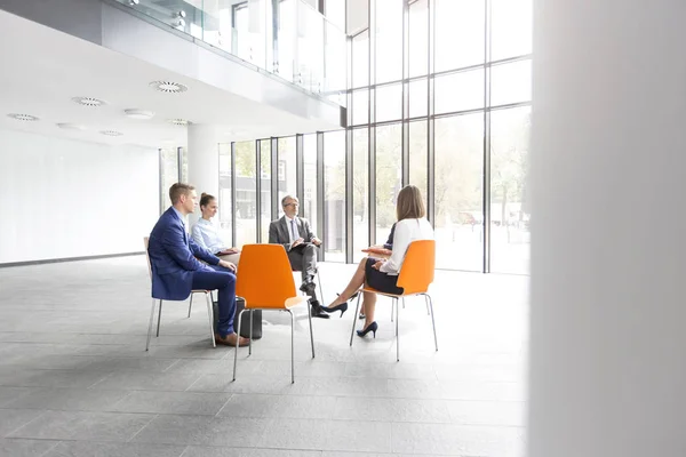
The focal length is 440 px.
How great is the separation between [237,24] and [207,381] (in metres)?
5.90

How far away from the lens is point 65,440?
2.18m

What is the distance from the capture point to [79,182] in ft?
37.6

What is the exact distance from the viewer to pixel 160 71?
18.9ft

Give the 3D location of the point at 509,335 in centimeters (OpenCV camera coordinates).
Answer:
(155, 99, 411)

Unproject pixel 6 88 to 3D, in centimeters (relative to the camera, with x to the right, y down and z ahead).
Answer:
(-492, -205, 647)

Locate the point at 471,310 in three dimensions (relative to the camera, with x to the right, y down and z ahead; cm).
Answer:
(152, 97, 522)

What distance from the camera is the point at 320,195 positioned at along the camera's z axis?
34.7 ft

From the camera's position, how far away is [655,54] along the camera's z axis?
0.57 metres

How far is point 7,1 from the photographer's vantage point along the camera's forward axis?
13.5 ft

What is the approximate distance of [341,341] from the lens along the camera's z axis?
394cm

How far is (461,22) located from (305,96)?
3427mm

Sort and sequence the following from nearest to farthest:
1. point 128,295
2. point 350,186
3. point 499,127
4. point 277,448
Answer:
point 277,448, point 128,295, point 499,127, point 350,186

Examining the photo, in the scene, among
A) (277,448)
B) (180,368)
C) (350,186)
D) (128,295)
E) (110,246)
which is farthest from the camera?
(110,246)

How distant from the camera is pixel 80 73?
19.1 feet

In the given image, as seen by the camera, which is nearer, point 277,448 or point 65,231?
point 277,448

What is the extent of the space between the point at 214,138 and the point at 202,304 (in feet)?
14.9

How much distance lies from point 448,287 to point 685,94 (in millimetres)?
6601

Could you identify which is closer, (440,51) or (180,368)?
(180,368)

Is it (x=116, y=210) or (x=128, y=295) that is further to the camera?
(x=116, y=210)

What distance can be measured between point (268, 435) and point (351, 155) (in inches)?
331

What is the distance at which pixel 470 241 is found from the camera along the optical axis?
8695mm

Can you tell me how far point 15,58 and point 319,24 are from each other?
552 centimetres
